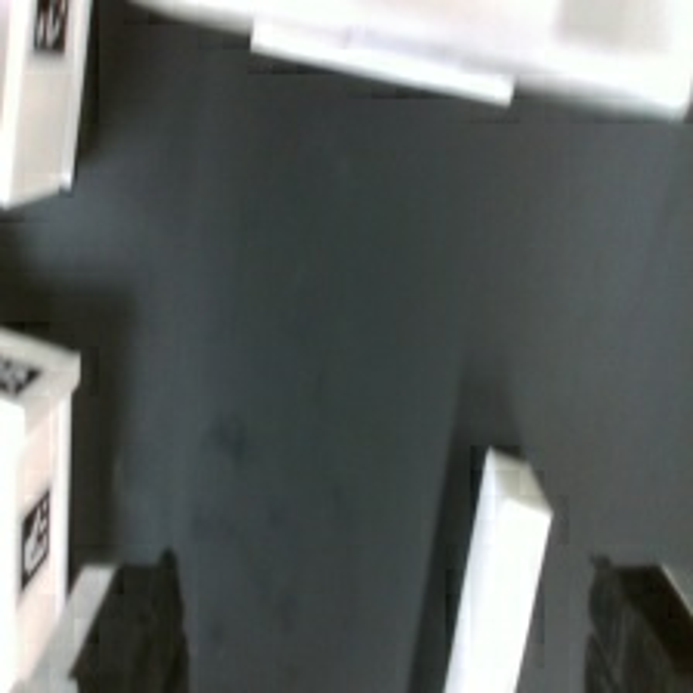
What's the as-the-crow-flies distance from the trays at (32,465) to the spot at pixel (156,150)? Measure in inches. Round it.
4 inches
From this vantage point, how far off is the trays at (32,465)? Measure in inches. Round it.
8 inches
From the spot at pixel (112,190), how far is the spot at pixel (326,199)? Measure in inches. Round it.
4 inches
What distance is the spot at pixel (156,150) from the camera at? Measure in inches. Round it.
9 inches
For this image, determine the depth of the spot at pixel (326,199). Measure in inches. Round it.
9 inches
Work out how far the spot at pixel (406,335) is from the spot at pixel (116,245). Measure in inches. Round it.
5 inches
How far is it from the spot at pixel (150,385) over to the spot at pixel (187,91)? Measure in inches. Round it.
3 inches
